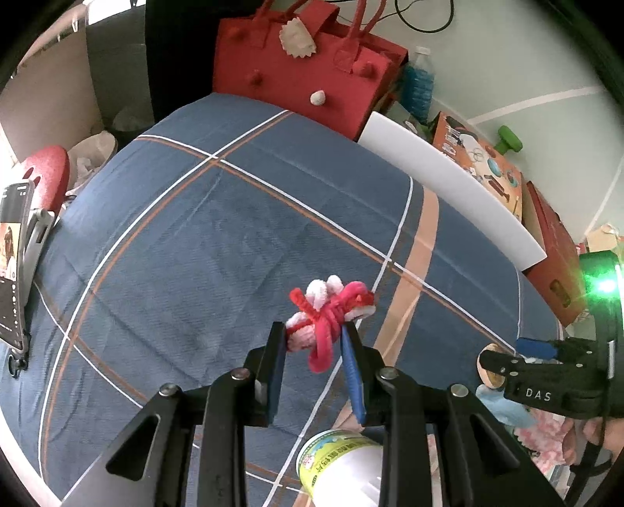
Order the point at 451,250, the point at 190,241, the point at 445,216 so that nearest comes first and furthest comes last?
the point at 190,241
the point at 451,250
the point at 445,216

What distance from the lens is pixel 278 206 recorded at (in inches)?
8.28

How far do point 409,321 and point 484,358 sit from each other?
0.294 feet

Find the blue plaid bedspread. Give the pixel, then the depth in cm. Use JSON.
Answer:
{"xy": [218, 234], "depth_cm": 18.4}

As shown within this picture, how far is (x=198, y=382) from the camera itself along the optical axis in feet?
0.466

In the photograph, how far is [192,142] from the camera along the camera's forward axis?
0.723 ft

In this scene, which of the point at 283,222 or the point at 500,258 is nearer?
the point at 283,222

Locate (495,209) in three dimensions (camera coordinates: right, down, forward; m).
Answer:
(0.296, -0.094, 0.293)

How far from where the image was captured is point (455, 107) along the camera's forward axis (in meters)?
0.420

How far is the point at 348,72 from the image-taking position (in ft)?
0.827

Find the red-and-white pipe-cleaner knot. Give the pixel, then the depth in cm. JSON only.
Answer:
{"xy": [330, 314], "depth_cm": 12.2}

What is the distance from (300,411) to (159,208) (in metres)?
0.203

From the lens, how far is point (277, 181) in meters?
0.222

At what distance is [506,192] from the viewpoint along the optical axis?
33.5cm

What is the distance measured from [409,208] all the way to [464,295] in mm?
121

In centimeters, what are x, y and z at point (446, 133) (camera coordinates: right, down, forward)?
(25.3, -25.1, 34.4)

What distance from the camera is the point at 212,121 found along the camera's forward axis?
246 mm

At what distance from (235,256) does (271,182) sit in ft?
0.284

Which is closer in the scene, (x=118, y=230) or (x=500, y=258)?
(x=118, y=230)
